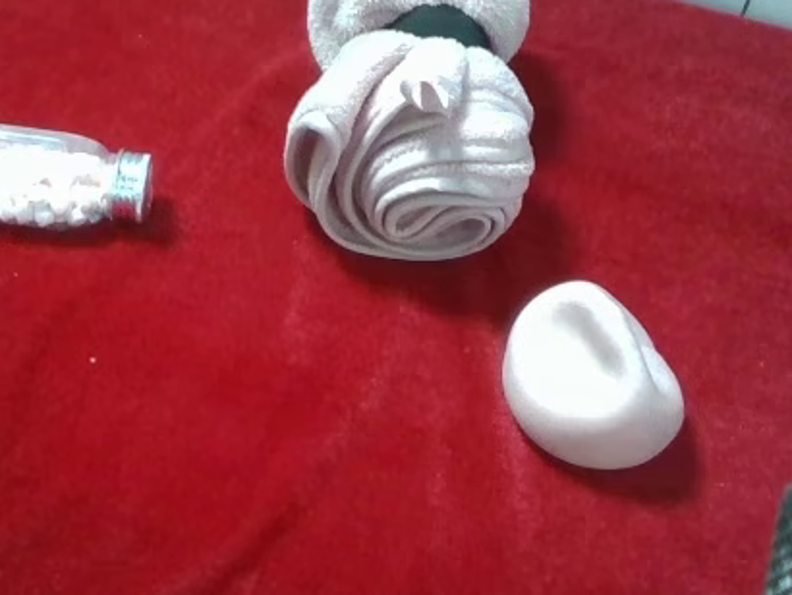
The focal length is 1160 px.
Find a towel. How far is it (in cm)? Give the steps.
Location: (406, 141)
Endpoints: (288, 129), (532, 164)
Size in the image = sqrt((532 - 288)^2 + (164 - 129)^2) = 246 px
Physical size ≈ 9.9 cm
Depth = focal length * physical size / size in the image = 1160 * 9.9 / 246 = 46.7 cm
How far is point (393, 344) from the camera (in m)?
0.482
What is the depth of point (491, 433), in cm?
45.4
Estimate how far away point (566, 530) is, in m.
0.427
